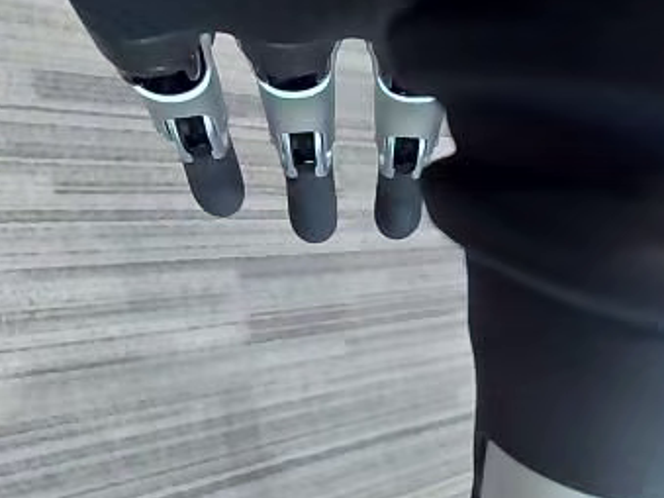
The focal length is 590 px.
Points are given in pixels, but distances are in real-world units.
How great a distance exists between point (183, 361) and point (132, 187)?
17.8 cm

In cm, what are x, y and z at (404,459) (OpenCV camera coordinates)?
(8.8, 26.0, 70.5)

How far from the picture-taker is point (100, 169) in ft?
2.025

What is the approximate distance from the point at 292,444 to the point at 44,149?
14.65 inches

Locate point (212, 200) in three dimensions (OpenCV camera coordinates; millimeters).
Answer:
(-36, -14, 193)

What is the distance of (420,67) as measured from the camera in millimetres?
63

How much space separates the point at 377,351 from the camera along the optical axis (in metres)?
0.718

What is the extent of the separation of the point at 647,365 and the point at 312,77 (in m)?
0.109

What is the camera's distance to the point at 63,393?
57.0 cm

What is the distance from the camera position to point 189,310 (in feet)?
2.058

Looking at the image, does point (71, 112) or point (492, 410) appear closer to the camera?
point (492, 410)

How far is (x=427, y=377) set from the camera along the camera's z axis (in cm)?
74.6

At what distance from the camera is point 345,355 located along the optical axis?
0.696 metres

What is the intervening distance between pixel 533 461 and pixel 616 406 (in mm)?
14

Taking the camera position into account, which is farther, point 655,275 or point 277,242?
point 277,242

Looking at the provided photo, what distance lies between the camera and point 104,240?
0.606 meters

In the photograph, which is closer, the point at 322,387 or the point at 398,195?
the point at 398,195

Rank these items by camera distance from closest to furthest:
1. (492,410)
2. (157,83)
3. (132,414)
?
(492,410) < (157,83) < (132,414)

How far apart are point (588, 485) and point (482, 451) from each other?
1.6 centimetres

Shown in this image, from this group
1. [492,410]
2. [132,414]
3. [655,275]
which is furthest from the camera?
[132,414]

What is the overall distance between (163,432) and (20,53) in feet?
1.210

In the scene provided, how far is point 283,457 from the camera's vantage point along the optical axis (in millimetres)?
640

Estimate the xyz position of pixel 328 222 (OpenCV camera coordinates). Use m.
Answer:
(-0.001, -0.008, 0.203)
